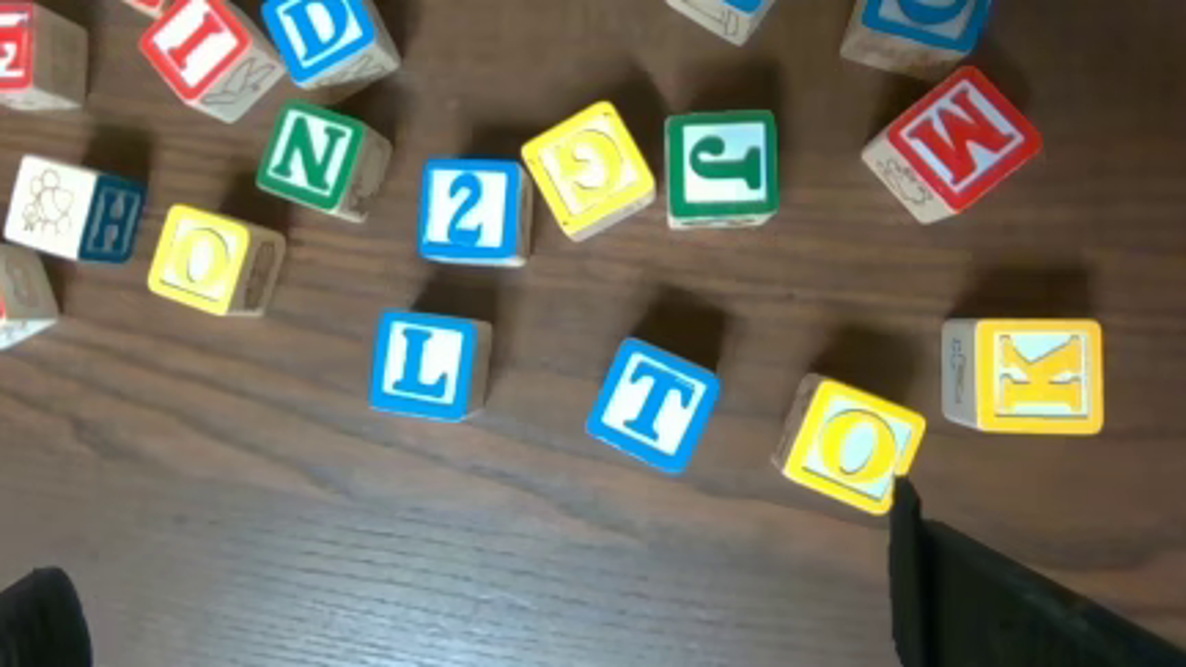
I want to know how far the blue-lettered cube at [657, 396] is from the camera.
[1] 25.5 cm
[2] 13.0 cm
1

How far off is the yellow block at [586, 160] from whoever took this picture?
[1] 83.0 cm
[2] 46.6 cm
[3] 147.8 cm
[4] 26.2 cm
4

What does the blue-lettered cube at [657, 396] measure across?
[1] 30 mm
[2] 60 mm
1

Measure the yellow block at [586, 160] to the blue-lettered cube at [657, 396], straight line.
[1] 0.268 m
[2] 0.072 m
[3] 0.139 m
2

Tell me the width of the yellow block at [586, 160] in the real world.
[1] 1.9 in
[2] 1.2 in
2

